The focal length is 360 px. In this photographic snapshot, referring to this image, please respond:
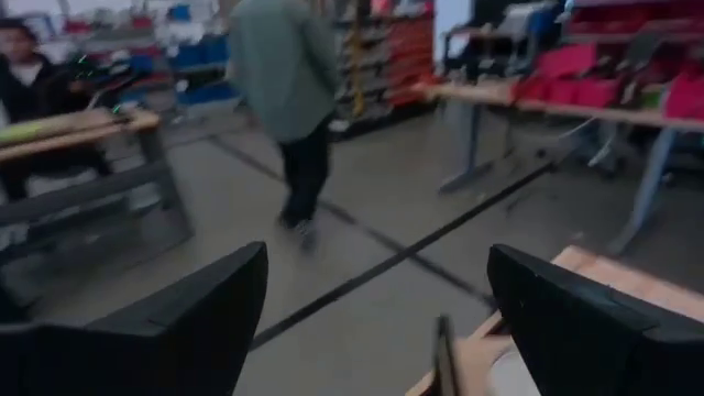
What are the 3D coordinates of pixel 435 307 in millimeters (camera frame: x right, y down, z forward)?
(397, 522, 1752)

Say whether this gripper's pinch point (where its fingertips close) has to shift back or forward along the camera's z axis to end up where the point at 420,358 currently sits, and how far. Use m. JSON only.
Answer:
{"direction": "forward", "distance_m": 1.389}

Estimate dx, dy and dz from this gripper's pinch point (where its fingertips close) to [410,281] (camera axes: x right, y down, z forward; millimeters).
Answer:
(297, 414, 1831)

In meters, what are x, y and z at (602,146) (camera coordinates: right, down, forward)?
(1.489, -0.328, 2.118)

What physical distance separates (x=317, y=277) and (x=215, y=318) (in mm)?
2005

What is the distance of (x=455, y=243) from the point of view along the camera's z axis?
2.204 m

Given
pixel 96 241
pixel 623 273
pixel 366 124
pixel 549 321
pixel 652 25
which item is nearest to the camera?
pixel 549 321

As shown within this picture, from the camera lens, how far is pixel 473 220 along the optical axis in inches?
95.42

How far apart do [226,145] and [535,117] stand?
3.278m

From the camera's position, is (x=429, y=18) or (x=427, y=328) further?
(x=429, y=18)

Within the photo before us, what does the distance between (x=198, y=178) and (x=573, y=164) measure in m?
3.403

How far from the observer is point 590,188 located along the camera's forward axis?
2669 millimetres

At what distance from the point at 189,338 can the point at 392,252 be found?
216.4 cm

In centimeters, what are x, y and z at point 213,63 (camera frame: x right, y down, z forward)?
(-201.2, -198.0, 507.0)

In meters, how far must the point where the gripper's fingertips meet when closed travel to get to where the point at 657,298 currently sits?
0.698

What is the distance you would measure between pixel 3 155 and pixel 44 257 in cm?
91.4

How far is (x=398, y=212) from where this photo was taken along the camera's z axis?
2.612 m

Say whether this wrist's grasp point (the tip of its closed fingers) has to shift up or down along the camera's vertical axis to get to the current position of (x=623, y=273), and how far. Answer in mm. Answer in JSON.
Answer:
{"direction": "down", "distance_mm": 112}

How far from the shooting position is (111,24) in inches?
170.82

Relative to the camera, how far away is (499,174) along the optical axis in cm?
301.7

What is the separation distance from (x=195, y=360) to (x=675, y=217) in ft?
9.544

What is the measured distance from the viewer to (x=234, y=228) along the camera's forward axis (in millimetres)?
2561

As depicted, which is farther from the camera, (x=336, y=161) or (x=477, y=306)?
(x=336, y=161)

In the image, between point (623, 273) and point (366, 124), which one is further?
point (366, 124)

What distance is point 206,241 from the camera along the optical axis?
241.7 cm

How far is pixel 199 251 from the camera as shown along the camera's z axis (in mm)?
2314

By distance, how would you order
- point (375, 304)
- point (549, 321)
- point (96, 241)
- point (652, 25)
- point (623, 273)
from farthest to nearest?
1. point (652, 25)
2. point (96, 241)
3. point (375, 304)
4. point (623, 273)
5. point (549, 321)
